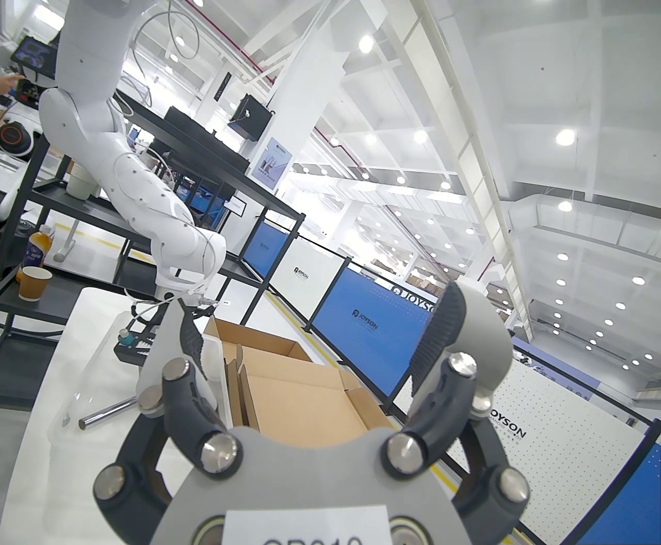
(1) Judging from the image, how far is point [359, 237] from point [390, 240], in m? Leave out the unit.
Solution: 0.85
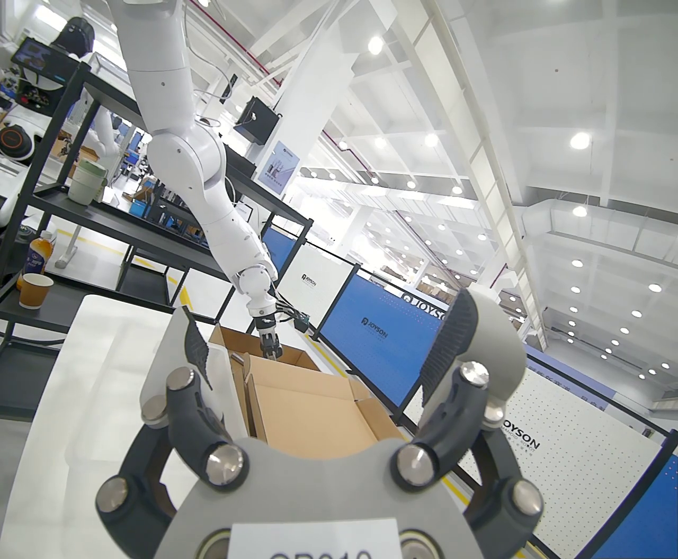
(2) Judging from the image, how far is point [531, 102] from point [536, 134], in m? Leave out the unit.
Solution: 0.48
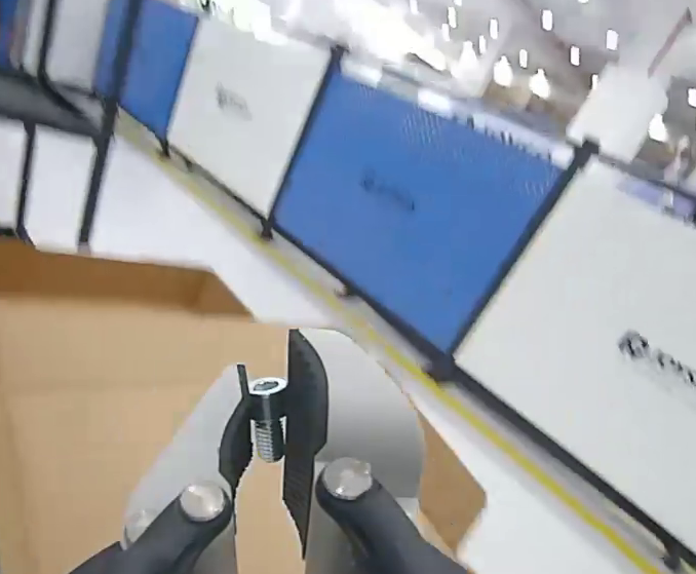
(3) Judging from the image, how far is point [254, 340] from point [112, 503], in m? Leave out the unit.
Solution: 0.19
